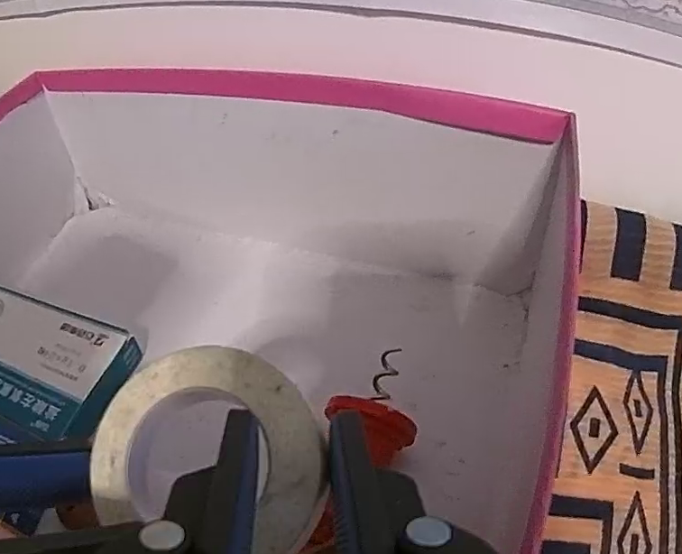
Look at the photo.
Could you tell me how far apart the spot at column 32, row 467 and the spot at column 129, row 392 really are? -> Best guess: 0.033 m.
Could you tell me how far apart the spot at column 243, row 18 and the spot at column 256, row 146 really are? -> Best guess: 0.076 m.
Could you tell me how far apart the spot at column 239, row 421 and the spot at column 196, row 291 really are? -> Best guess: 0.187 m.
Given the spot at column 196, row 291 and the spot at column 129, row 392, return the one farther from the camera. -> The spot at column 196, row 291 is deeper.
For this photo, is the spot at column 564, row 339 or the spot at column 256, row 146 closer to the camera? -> the spot at column 564, row 339
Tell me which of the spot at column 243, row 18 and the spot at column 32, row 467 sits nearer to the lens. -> I'd say the spot at column 32, row 467.
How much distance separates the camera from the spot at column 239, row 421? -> The spot at column 239, row 421 sits about 0.110 m away.
